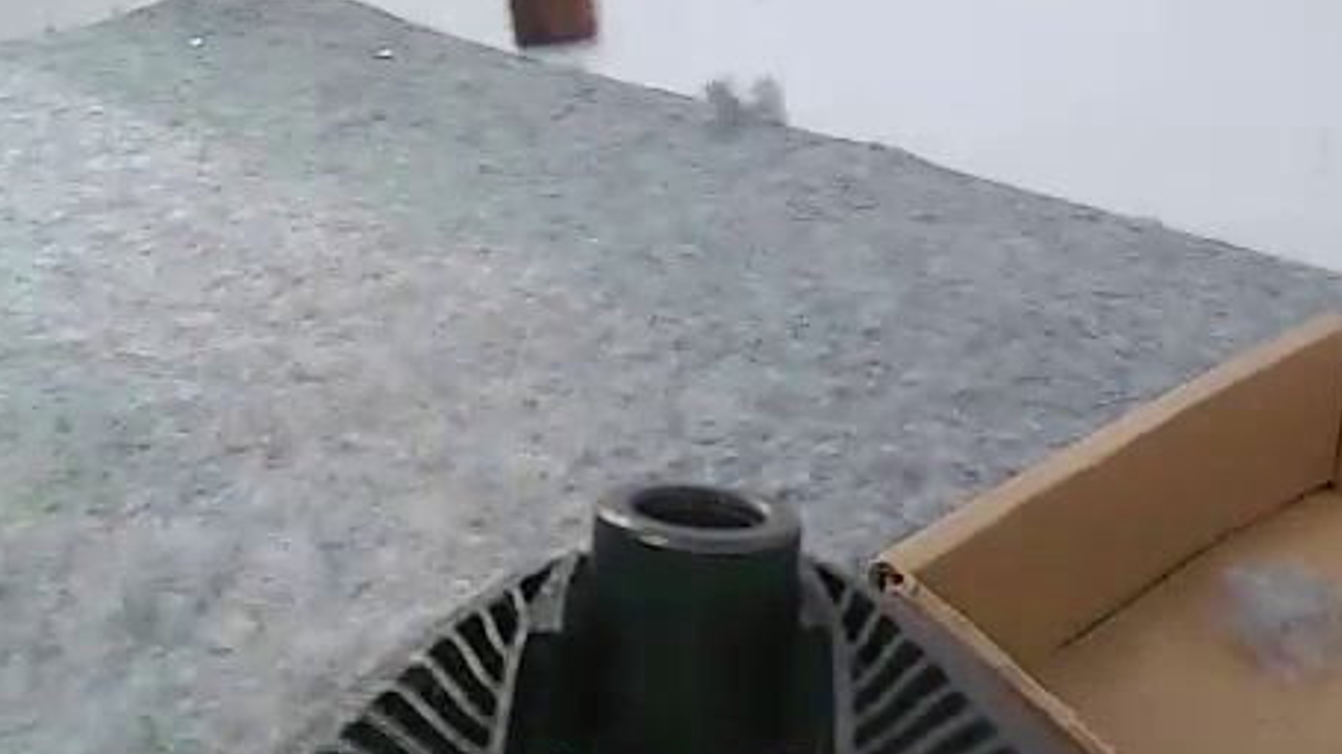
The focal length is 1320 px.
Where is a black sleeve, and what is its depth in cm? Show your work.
Position in the image: (681, 699)
Endpoints: (571, 697), (788, 716)
Size in the image = sqrt((788 - 571)^2 + (716 - 697)^2) = 218 px
True size ≈ 2.0 cm
Distance = focal length * true size / size in the image = 1320 * 2.0 / 218 = 12.1 cm
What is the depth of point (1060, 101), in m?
0.458
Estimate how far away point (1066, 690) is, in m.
0.235
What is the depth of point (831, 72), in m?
0.512
